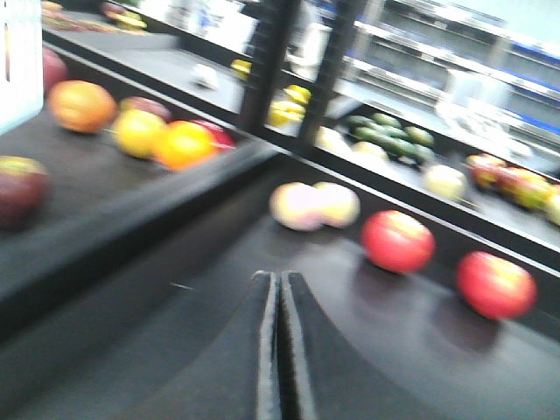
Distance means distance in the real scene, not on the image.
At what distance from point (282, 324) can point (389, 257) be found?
59.6 cm

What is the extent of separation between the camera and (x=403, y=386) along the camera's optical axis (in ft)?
1.604

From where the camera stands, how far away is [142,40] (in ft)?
5.032

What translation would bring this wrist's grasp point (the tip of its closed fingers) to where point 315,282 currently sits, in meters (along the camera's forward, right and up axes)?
(0.488, 0.052, -0.091)

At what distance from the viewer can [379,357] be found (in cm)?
51.7

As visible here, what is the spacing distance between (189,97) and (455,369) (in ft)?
2.528

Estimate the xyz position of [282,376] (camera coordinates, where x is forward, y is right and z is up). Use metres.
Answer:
(0.104, 0.001, -0.043)

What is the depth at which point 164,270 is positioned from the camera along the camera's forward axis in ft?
1.693

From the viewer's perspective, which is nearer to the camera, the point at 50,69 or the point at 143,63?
the point at 50,69

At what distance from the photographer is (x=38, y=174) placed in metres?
0.495

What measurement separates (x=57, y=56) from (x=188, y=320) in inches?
30.72

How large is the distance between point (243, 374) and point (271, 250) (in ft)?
1.887

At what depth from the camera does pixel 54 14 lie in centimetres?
148.4

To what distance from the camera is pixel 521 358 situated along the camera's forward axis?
0.610m

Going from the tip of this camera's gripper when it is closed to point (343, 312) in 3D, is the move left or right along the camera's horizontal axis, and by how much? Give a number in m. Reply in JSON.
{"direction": "right", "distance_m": 0.085}

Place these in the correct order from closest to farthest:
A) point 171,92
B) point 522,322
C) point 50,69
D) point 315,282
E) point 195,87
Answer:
point 315,282 < point 522,322 < point 50,69 < point 171,92 < point 195,87

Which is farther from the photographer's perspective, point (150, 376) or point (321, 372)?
point (150, 376)

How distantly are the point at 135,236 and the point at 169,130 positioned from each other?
0.310 meters

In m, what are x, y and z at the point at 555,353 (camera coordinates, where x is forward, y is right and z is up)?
(0.646, 0.410, -0.235)

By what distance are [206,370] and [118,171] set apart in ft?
2.282

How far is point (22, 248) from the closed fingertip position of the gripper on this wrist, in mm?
347

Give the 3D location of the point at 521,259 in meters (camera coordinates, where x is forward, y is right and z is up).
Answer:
(0.739, 0.412, -0.108)

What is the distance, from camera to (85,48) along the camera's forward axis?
41.87 inches

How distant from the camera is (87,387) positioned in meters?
0.362

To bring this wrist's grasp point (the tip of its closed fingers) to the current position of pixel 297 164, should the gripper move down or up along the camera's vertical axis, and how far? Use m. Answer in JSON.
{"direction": "up", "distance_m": 0.090}

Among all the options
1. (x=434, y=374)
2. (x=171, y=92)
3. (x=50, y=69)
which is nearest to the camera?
(x=434, y=374)

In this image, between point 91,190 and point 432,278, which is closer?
point 91,190
